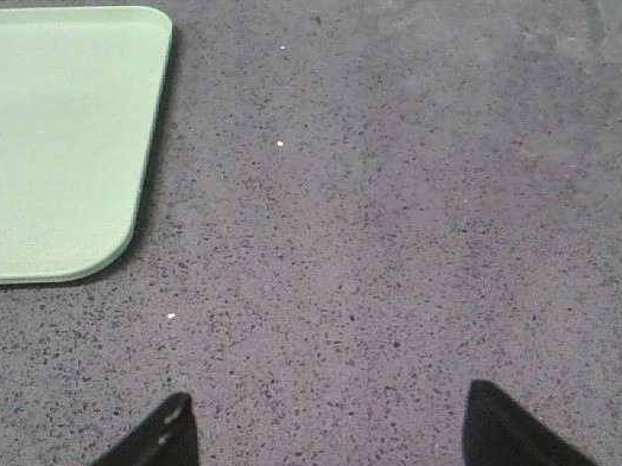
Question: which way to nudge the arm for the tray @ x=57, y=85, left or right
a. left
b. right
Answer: a

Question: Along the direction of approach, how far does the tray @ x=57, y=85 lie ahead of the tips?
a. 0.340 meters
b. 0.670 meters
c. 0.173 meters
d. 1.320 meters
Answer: a

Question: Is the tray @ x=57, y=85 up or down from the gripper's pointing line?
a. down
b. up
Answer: b

